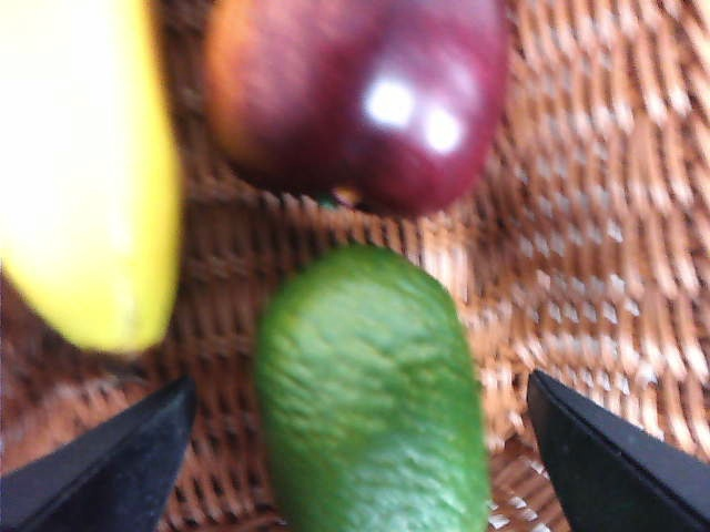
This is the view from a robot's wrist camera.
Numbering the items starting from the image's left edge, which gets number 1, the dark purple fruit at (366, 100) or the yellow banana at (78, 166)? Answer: The yellow banana
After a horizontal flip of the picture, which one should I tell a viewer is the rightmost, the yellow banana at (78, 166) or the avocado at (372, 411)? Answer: The yellow banana
